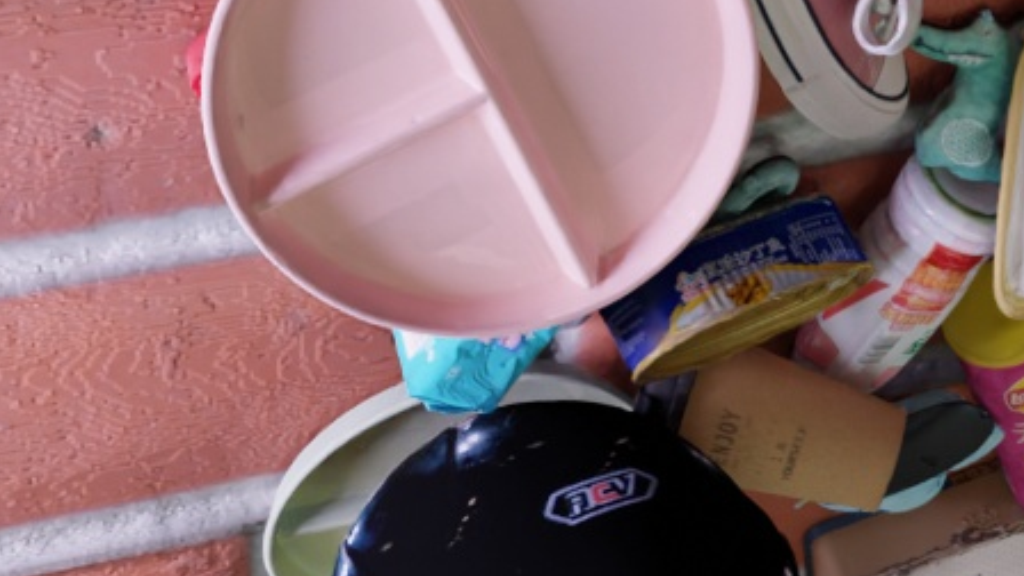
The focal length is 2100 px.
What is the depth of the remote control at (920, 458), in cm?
121.5
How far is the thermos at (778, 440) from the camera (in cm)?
114.6
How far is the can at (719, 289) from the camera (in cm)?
108.1
